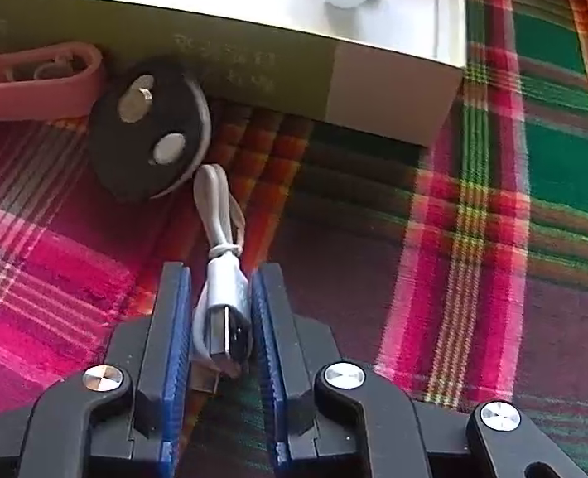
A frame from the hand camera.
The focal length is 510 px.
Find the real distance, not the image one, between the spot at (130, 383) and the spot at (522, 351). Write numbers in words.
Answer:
ten centimetres
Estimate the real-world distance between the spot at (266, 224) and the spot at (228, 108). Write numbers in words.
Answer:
five centimetres
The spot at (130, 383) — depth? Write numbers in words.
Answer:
eight centimetres
